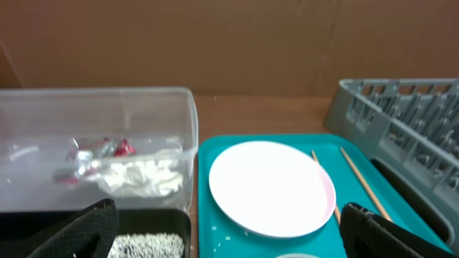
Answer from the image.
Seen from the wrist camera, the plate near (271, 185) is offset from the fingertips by 2.5 inches right.
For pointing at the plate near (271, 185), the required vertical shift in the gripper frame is down.
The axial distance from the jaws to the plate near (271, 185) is 8.5 inches.
